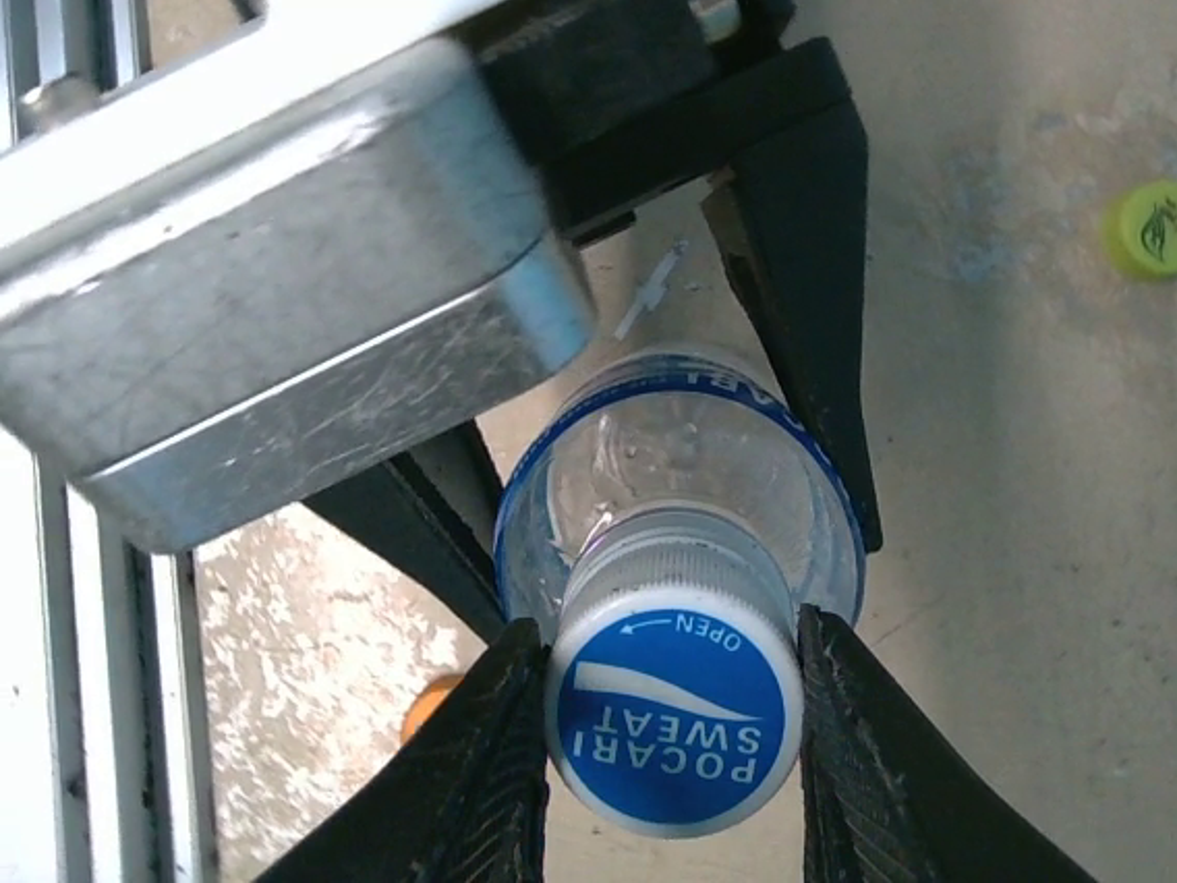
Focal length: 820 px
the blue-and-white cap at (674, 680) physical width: 26 mm
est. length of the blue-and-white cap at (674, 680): 37 mm
